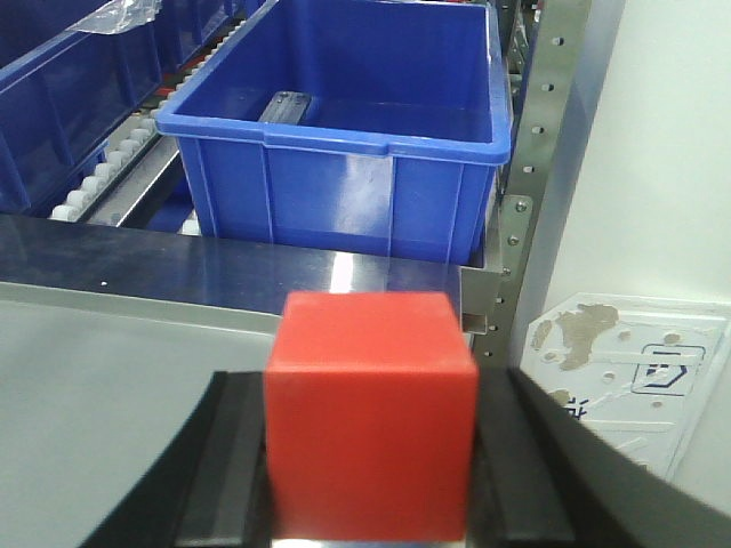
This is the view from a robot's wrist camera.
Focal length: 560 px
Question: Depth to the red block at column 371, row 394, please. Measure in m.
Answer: 0.09 m

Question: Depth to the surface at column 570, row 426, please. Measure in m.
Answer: 0.09 m

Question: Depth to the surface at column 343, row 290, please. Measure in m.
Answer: 0.55 m

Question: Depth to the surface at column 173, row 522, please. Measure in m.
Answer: 0.07 m

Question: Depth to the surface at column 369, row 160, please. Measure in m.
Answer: 0.56 m

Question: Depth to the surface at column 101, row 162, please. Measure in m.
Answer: 0.83 m

